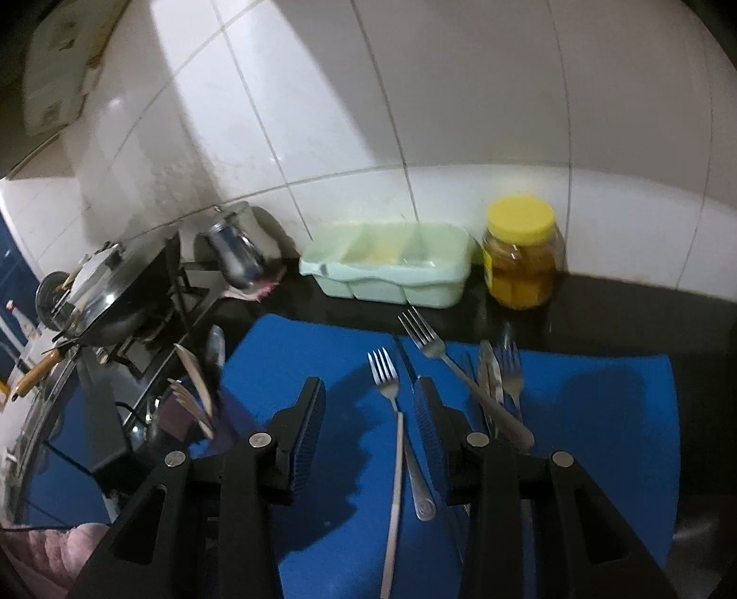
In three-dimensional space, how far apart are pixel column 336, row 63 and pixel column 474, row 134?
Approx. 0.183 meters

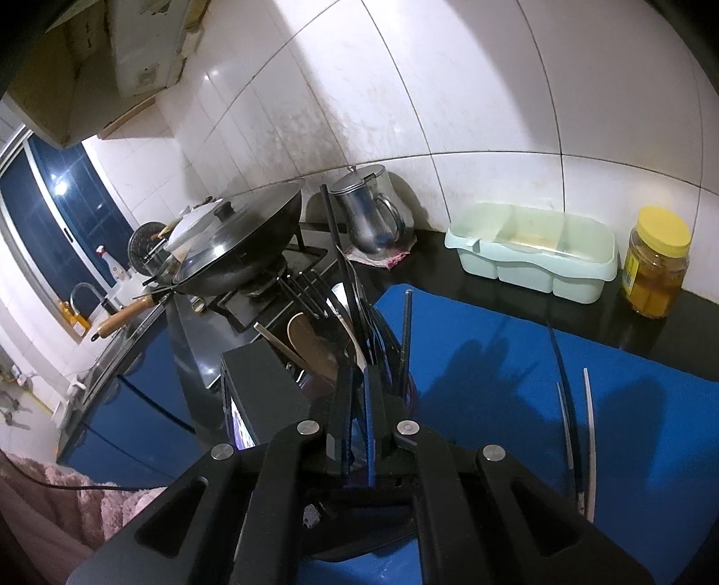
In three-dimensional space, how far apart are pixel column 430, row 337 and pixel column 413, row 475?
Approx. 0.272 meters

